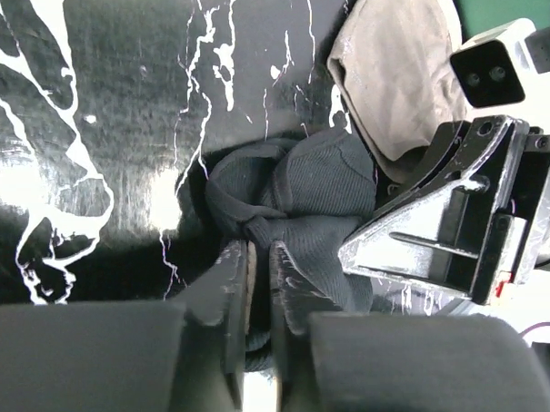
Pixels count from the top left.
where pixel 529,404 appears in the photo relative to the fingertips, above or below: Below.
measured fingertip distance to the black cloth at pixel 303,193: 3.7 cm.
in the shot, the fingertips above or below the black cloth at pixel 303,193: Below.
